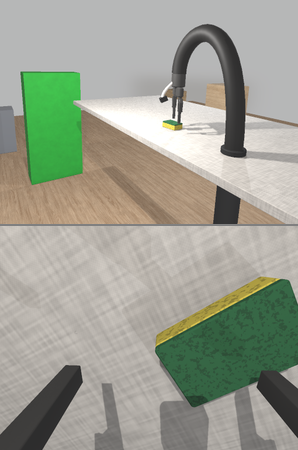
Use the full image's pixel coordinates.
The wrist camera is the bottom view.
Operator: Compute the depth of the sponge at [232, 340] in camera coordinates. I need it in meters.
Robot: Estimated at 0.113m.
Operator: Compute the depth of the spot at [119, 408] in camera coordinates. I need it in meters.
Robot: Estimated at 0.179m.
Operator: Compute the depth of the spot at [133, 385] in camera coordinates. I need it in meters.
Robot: Estimated at 0.167m.
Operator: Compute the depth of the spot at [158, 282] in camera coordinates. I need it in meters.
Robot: Estimated at 0.132m.
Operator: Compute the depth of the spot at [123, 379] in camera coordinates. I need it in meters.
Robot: Estimated at 0.166m.
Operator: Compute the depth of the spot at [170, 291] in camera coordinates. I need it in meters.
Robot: Estimated at 0.134m.
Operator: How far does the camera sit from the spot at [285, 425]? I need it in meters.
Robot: Close to 0.173m.
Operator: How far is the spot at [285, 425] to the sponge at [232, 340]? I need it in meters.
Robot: 0.127m or so.
